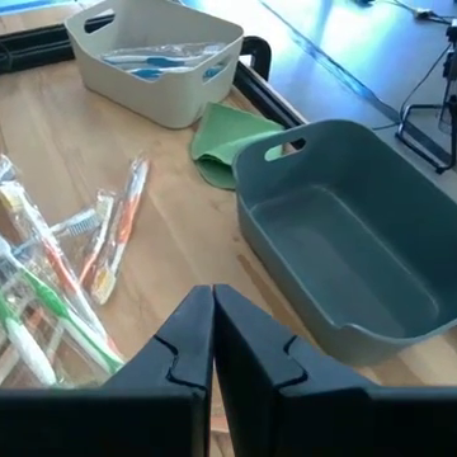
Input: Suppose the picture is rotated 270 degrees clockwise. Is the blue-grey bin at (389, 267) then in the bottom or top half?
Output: top
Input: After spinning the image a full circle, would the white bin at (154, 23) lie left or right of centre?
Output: left
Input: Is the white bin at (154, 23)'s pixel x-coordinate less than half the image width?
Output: yes
